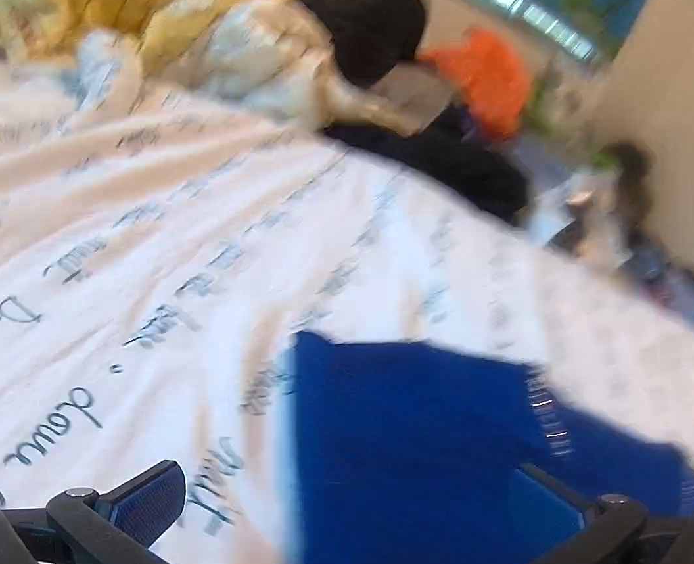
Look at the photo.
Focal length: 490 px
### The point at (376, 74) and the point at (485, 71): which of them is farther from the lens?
point at (485, 71)

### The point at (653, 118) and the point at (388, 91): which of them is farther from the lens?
point at (653, 118)

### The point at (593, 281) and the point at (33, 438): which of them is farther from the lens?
point at (593, 281)

